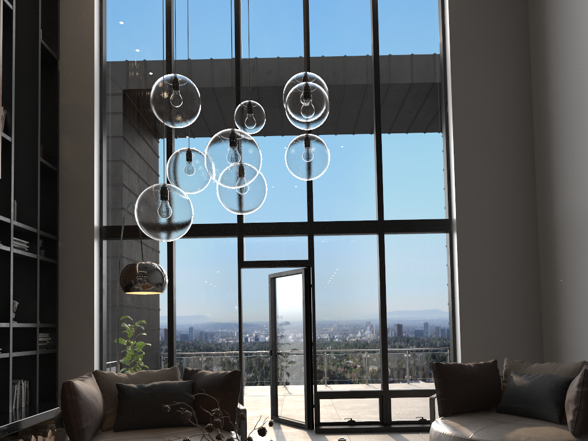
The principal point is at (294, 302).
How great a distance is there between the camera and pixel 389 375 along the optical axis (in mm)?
6114

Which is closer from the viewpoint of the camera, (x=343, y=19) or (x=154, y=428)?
(x=154, y=428)

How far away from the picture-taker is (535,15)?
5.88m

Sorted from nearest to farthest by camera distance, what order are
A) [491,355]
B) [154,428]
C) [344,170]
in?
[154,428] < [491,355] < [344,170]

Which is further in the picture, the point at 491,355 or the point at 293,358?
the point at 293,358

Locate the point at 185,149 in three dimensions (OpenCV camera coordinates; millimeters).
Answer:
(-564, -792, 2606)

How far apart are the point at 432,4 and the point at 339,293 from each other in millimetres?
3849

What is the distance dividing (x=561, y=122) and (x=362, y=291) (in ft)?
9.23

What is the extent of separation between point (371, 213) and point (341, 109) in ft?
4.47

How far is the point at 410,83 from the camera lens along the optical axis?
6.30m

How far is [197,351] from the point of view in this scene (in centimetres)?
614

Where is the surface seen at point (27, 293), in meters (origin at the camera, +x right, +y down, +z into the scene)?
(-2.88, -0.09, 5.43)

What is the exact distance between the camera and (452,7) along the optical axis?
19.9 feet

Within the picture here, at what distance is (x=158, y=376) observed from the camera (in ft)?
15.1

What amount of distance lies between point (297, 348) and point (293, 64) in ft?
11.7

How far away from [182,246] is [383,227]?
2.47m

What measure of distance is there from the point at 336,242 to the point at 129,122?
2.99m

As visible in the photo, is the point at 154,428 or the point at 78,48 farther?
the point at 78,48

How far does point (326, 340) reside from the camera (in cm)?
614

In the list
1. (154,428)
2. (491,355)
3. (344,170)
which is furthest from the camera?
(344,170)

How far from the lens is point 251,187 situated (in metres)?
2.29

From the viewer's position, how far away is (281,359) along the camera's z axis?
21.7 feet

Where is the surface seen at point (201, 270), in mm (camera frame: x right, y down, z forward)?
(-1142, -396, 6192)
